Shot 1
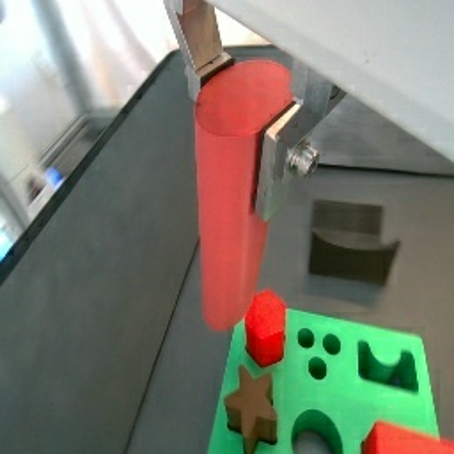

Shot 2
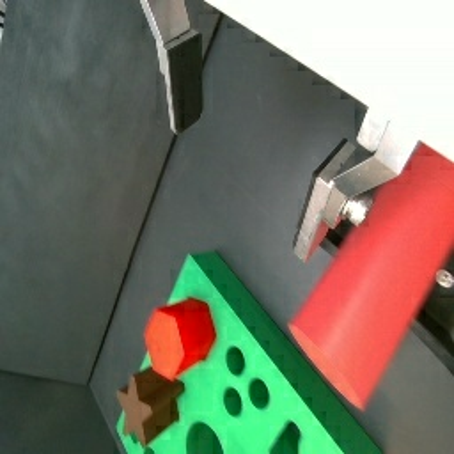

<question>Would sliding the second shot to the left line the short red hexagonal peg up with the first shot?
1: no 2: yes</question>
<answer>1</answer>
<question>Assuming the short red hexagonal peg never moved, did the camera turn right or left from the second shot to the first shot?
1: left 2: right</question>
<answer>1</answer>
